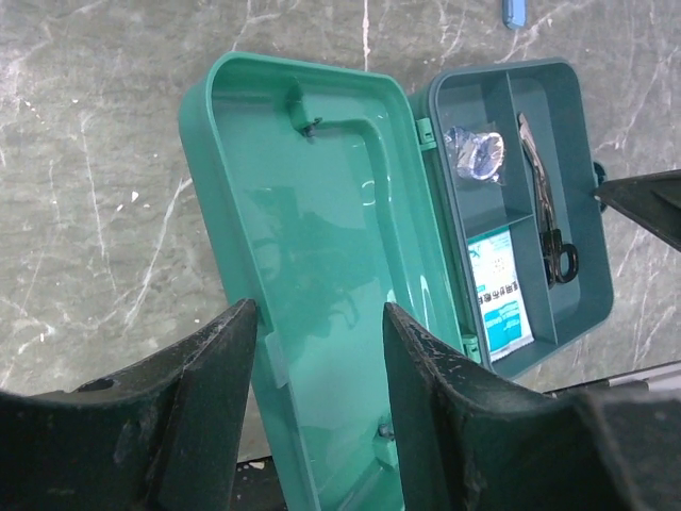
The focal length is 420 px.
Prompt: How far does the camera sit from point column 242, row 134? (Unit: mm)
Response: 180 millimeters

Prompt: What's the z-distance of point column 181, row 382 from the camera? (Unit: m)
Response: 0.076 meters

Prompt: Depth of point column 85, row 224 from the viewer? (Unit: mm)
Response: 283 millimeters

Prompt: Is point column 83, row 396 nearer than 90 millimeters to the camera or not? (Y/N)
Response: Y

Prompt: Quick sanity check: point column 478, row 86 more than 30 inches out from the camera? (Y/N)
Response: N

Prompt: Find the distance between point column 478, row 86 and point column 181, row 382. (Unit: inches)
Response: 12.0 inches

